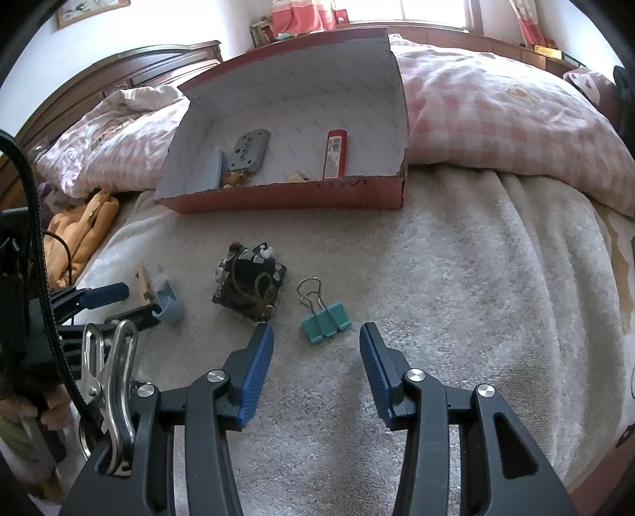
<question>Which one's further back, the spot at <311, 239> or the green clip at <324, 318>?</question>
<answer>the spot at <311, 239></answer>
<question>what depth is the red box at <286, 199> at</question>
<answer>20.5 cm</answer>
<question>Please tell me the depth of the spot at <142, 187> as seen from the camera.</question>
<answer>34.1 cm</answer>
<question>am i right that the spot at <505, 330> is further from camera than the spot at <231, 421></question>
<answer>yes</answer>
